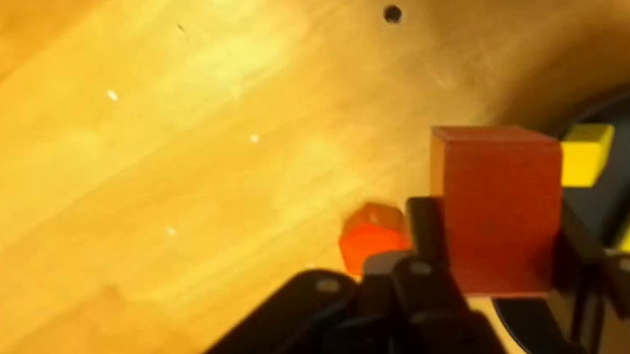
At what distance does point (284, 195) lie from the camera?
0.36 m

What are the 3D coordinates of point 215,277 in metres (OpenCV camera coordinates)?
(-0.061, 0.063, 0.385)

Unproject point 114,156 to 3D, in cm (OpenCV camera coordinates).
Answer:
(-11.4, -1.1, 36.6)

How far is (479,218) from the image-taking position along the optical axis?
14.6cm

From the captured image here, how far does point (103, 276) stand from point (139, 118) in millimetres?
111

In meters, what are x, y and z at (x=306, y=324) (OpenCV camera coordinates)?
(-0.001, 0.026, 0.106)

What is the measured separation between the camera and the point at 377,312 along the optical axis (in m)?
0.11

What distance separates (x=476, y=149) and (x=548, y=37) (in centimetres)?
18.5

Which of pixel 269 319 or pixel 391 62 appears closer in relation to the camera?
pixel 269 319

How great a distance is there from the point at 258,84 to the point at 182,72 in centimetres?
4.2

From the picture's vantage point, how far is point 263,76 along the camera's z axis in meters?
0.33

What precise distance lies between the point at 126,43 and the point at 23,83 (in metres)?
0.07

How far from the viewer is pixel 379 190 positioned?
346 millimetres

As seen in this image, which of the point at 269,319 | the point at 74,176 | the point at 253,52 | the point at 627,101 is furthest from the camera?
the point at 74,176

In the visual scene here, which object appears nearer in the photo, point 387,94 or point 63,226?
point 387,94

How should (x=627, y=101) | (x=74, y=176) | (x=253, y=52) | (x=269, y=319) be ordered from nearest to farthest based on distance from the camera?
(x=269, y=319), (x=627, y=101), (x=253, y=52), (x=74, y=176)

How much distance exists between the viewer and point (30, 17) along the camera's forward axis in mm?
348

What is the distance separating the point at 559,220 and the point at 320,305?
0.224 ft

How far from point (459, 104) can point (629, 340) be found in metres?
0.23

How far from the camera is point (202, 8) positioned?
328 mm

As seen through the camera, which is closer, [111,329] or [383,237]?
[383,237]

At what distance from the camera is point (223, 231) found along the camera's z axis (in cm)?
37.2

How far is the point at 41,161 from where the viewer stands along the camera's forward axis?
14.81 inches
